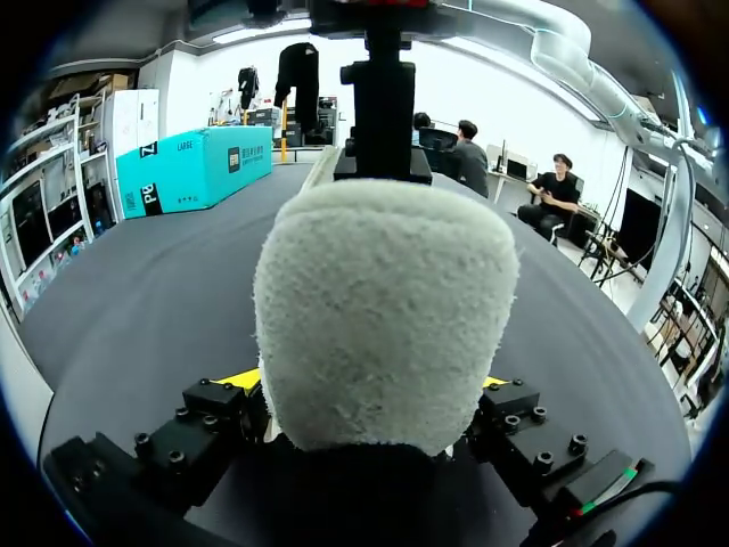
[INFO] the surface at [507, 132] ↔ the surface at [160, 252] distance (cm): 396.6
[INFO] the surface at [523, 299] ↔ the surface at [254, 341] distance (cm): 25.1
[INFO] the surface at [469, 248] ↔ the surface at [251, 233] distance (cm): 29.9
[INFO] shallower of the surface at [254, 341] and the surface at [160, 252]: surface at [254, 341]
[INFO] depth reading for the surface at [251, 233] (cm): 28.6
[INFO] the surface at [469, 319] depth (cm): 4.5
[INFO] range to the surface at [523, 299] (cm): 21.2
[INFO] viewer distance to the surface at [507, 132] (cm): 257.4
